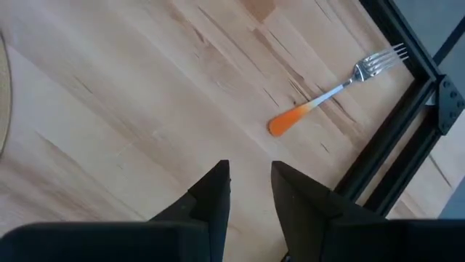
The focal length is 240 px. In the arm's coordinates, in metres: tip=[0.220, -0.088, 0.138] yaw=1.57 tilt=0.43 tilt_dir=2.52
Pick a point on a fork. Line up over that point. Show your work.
Fork: at (386, 58)
Where the gripper would land: (205, 146)
Gap right in the picture ≈ 0.251 m
Gap up in the picture ≈ 0.116 m
Picture right, in the arm's axes = (cos(yaw), sin(yaw)) = (cos(1.57), sin(1.57)) = (0.001, 1.000)
Picture up, in the arm's axes = (-sin(yaw), cos(yaw)) = (-1.000, 0.001)
Move = gap right · picture right + gap up · picture up = 0.251 · (0.001, 1.000) + 0.116 · (-1.000, 0.001) = (-0.116, 0.251) m
Target = tip + move = (0.220, -0.088) + (-0.116, 0.251) = (0.104, 0.163) m
Length of the move = √((-0.116)² + 0.251²) = 0.277 m
Lined up before moving (within 0.02 m)? 0.277 ≥ 0.02, so no
